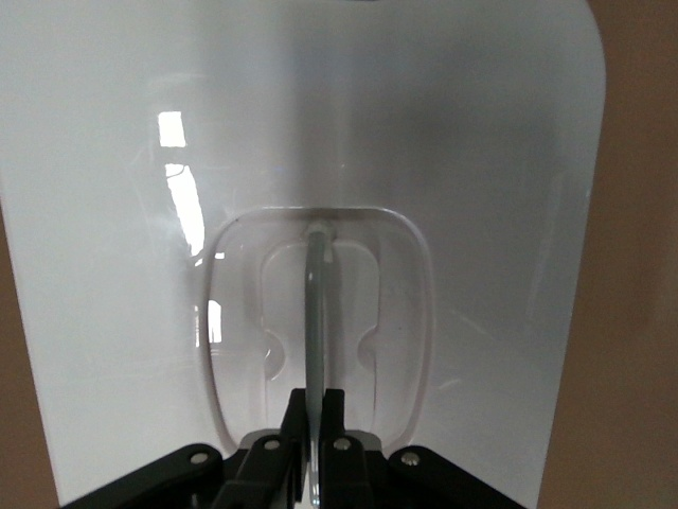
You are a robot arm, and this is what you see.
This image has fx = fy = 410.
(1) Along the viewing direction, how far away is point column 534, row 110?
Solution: 18.7 cm.
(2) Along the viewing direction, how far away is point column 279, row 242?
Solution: 19.1 cm.
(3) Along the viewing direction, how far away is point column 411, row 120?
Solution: 18.0 cm.
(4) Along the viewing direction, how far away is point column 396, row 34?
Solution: 16.9 cm.
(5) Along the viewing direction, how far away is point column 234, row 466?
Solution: 11.6 cm.
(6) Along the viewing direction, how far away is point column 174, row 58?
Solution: 16.7 cm.
